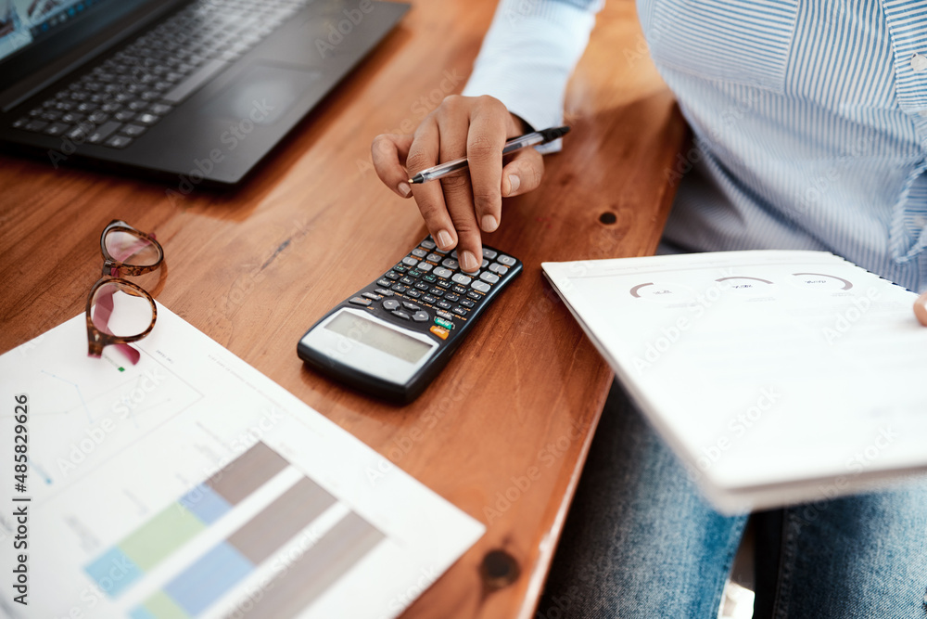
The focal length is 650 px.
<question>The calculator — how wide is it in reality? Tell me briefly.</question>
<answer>Something like 71 millimeters.</answer>
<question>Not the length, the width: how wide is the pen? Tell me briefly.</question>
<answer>Maybe 9 millimeters.</answer>
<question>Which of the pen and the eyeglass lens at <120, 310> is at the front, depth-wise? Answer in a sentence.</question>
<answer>The eyeglass lens is the nearer one.</answer>
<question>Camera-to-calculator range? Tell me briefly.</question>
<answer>Roughly 410 millimeters.</answer>
